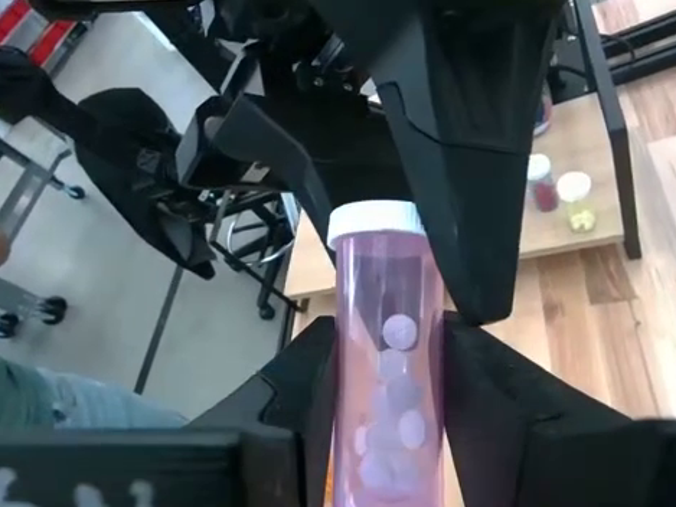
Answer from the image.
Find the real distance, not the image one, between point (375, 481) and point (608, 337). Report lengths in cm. 41
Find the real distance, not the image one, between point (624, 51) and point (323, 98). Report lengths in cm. 60
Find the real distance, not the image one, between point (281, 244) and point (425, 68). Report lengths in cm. 180
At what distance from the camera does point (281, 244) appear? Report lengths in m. 1.87
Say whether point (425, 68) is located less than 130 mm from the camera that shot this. yes
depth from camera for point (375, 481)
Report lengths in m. 0.09
